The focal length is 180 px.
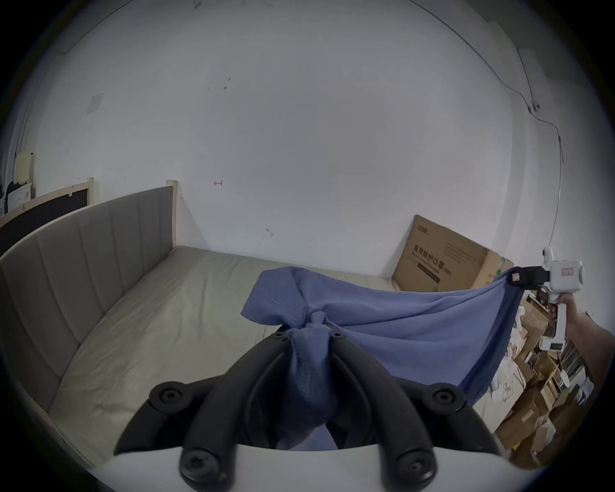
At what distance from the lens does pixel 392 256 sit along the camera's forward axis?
1.22m

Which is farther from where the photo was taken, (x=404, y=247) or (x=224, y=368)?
(x=404, y=247)

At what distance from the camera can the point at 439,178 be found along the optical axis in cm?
103.7

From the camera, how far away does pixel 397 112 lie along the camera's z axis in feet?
2.74

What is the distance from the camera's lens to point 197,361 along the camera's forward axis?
0.38m

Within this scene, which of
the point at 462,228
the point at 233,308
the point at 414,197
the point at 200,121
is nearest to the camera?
the point at 233,308

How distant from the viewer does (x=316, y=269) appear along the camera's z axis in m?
1.12

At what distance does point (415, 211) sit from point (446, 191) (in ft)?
1.15

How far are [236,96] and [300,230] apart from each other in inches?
33.88

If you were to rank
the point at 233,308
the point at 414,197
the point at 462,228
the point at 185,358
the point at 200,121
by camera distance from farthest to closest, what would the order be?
the point at 462,228 → the point at 414,197 → the point at 200,121 → the point at 233,308 → the point at 185,358

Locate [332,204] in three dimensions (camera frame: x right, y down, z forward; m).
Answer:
(0.140, -0.241, 1.018)

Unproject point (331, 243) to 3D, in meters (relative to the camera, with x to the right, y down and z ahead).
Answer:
(0.142, -0.022, 1.107)

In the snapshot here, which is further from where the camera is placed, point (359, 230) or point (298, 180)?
point (359, 230)

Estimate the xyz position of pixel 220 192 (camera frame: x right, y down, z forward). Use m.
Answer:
(-0.477, -0.298, 0.896)

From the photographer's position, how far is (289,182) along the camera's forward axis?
36.91 inches

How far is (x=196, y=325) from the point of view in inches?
19.34

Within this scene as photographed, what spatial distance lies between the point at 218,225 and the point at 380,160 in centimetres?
102.6

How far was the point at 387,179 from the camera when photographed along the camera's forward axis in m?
1.00

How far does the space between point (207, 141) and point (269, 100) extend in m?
0.40

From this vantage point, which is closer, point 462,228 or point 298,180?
point 298,180

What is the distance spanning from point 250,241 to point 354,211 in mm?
640

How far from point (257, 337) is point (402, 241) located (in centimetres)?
111.4

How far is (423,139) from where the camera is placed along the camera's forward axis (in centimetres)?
91.5
